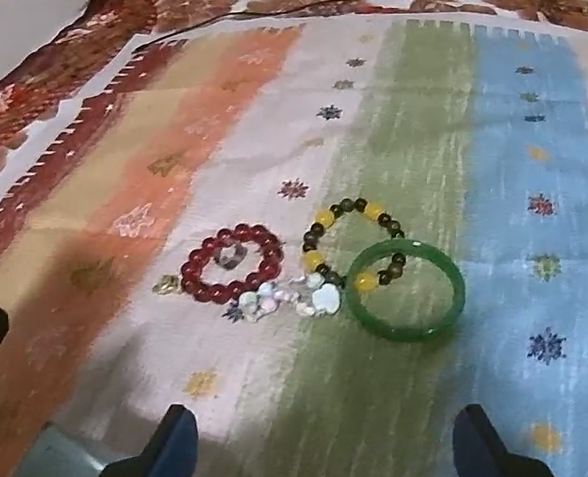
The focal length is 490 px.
[request] closer to camera: the spot at x=165, y=304 or the spot at x=112, y=111?
A) the spot at x=165, y=304
B) the spot at x=112, y=111
[reply] A) the spot at x=165, y=304
[request] The spot at x=542, y=16 is how far from the camera?
A) 126cm
B) 26cm
C) 57cm
D) 12cm
[reply] C) 57cm
[request] How far is the spot at x=112, y=111 from the spot at x=441, y=451?
A) 54cm
B) 168cm
C) 95cm
D) 30cm
[reply] A) 54cm
[request] Give me the direct distance from the spot at x=350, y=47 to the spot at x=302, y=125.
A) 45cm
B) 71cm
C) 18cm
D) 28cm
[reply] C) 18cm
[request] Tell me the distance between the spot at x=165, y=304 and the spot at x=174, y=365.
A) 2cm
B) 8cm
C) 3cm
D) 5cm
[reply] D) 5cm
[request] whats closer to the camera the spot at x=350, y=47 or the spot at x=174, y=365
A) the spot at x=350, y=47
B) the spot at x=174, y=365
[reply] B) the spot at x=174, y=365
[request] How far away does the spot at x=441, y=451 sit from the point where this was shot?
A) 12cm
B) 40cm
C) 7cm
D) 22cm
[reply] D) 22cm
